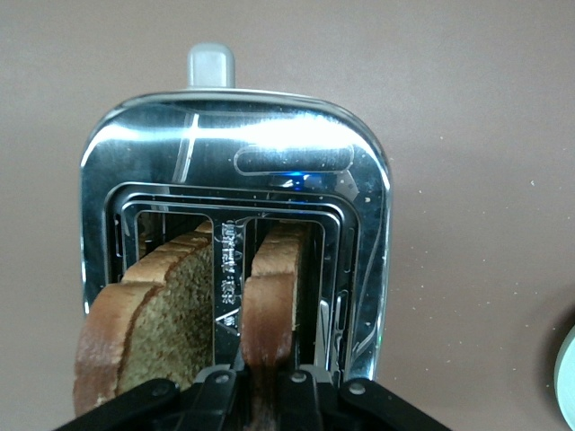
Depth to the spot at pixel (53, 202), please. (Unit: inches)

14.0 inches

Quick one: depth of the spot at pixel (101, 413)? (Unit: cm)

9.8 centimetres

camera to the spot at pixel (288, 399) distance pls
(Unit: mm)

102 millimetres

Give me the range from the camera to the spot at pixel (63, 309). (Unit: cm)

38.1 centimetres

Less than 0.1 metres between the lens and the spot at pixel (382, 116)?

Nope

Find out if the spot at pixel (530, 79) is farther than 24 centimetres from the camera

Yep

